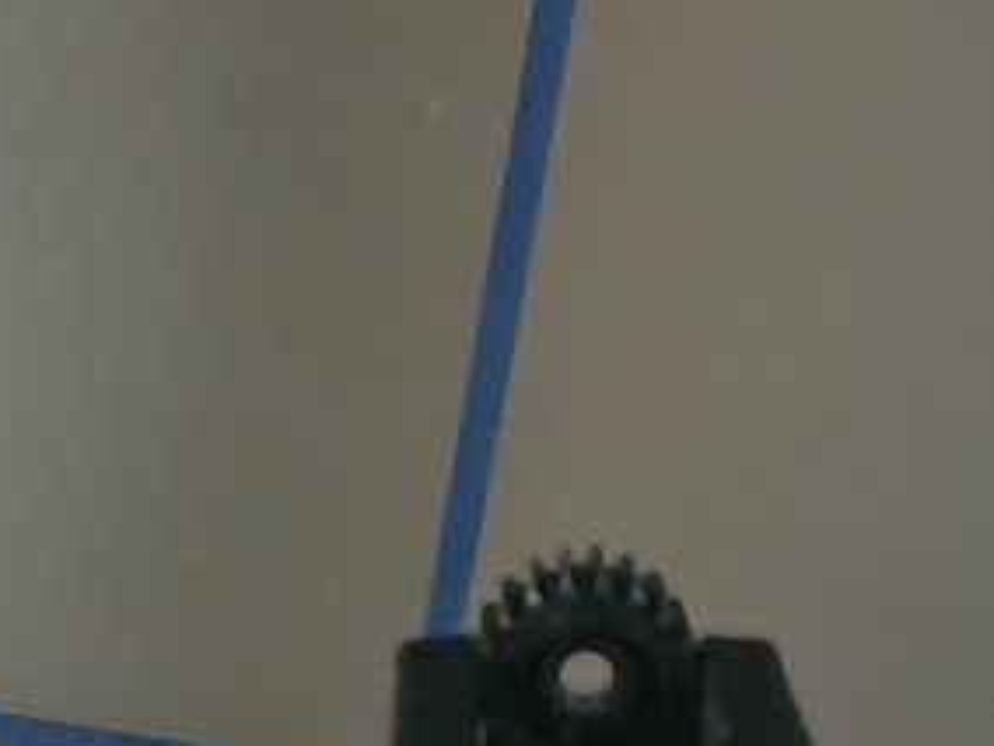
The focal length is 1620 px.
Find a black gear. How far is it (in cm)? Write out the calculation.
Pixel: (586, 646)
Edge pixels: (486, 681), (695, 673)
Span in pixels = √((695 - 486)² + (681 - 673)²) = 209 px
Actual span ≈ 2.0 cm
Distance = focal length × actual span / span in pixels = 1620 × 2.0 / 209 = 15.5 cm
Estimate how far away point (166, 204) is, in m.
0.386
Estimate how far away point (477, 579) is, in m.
0.400
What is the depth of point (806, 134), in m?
0.383
